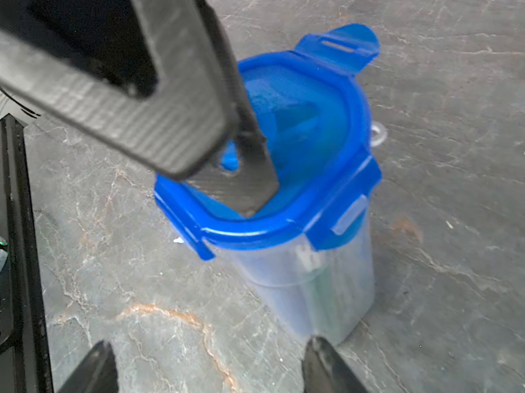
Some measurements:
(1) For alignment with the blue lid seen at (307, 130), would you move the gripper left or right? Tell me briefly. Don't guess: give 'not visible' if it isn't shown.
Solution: That's right.
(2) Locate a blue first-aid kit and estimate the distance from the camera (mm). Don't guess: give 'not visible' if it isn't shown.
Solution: not visible
